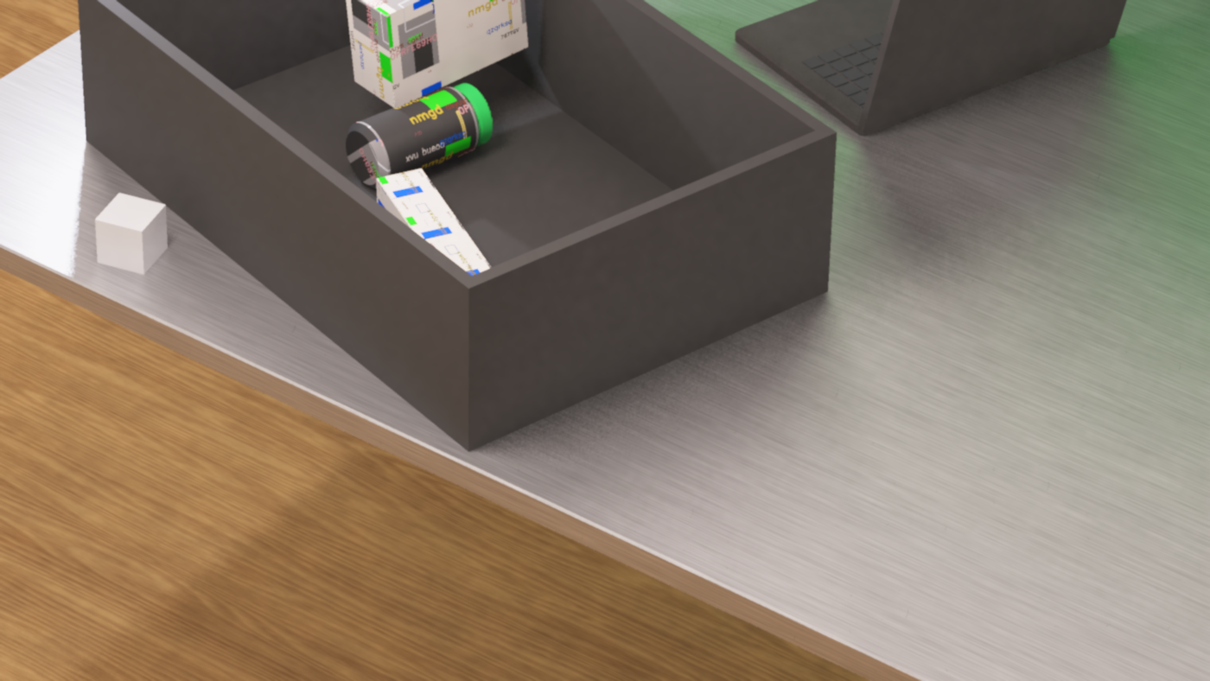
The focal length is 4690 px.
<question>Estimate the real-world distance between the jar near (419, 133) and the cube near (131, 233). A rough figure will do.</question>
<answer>around 1 ft</answer>
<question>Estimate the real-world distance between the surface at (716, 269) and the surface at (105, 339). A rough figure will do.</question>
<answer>around 5 ft</answer>
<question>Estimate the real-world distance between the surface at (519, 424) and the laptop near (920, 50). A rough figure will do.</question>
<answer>around 2 ft</answer>
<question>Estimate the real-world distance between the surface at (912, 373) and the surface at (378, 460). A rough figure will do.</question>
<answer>around 4 ft</answer>
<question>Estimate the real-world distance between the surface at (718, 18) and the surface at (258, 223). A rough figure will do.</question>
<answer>around 2 ft</answer>
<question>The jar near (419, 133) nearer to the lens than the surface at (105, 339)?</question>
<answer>yes</answer>
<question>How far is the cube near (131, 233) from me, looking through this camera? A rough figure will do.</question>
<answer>around 14 ft</answer>
